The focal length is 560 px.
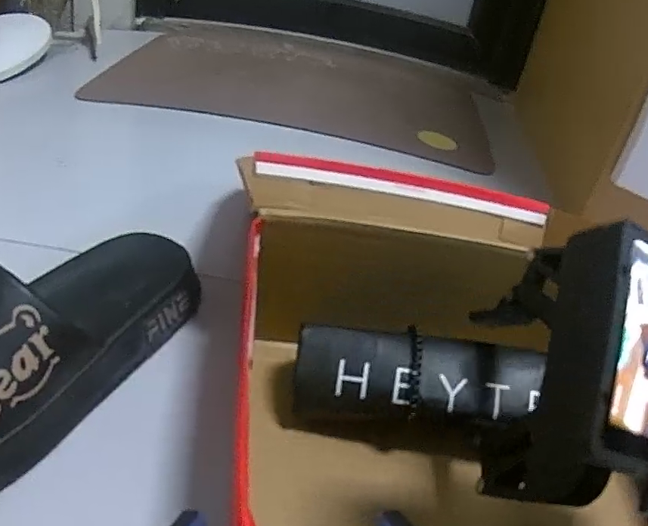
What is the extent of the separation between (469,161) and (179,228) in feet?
1.25

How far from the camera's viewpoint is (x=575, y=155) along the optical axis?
0.61m

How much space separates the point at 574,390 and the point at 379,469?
15.6cm

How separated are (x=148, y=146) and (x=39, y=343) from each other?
1.148 ft

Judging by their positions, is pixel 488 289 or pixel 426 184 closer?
pixel 488 289

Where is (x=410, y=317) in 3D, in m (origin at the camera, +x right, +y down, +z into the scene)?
(0.056, 0.034, 0.357)

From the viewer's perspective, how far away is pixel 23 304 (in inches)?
10.21

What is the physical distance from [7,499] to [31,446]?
0.03m

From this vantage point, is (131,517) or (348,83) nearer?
(131,517)

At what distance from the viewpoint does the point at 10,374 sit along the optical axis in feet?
0.81

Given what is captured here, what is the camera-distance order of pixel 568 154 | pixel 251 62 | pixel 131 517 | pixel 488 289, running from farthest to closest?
pixel 251 62, pixel 568 154, pixel 488 289, pixel 131 517

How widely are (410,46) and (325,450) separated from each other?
0.80m

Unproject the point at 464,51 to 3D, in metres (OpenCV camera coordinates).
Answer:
(0.244, -0.380, 0.914)

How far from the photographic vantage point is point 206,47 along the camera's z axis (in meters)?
0.86

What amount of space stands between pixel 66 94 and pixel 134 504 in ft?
1.93

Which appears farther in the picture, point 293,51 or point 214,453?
point 293,51

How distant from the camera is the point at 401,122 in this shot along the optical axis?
2.362 feet

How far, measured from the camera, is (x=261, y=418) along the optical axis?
320 millimetres

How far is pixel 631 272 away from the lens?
17.8 cm

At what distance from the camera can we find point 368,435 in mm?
322

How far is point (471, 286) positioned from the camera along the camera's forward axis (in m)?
0.34

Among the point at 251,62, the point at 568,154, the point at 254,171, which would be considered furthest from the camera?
the point at 251,62

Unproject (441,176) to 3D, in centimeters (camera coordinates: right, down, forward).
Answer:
(13.3, -10.1, 62.3)
